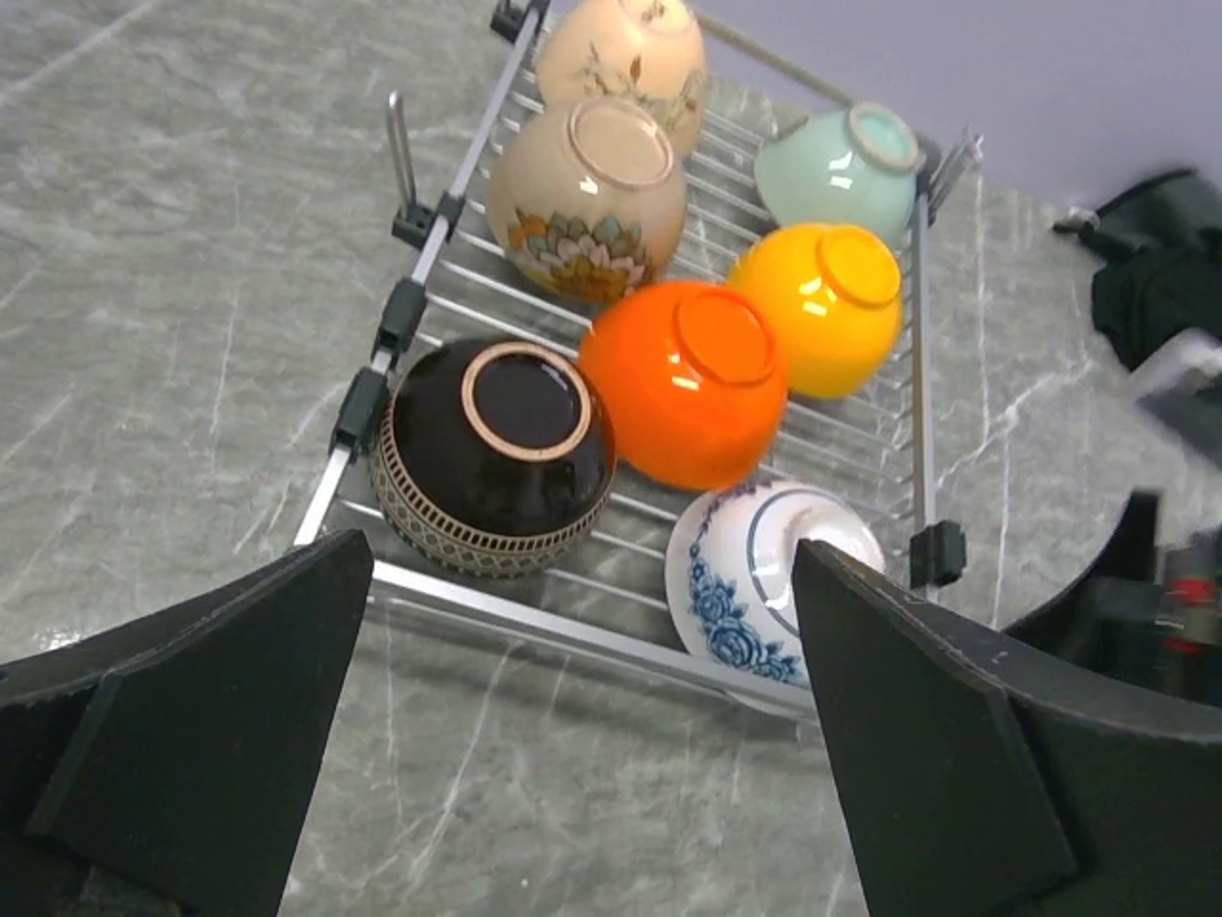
If someone looks at a mirrored copy of this photo, which side, right or left, should they search for the yellow bowl @ (825, 281)?
left
Turned upside down by a half turn, would the image show the rack @ (863, 447) in its right half?
no
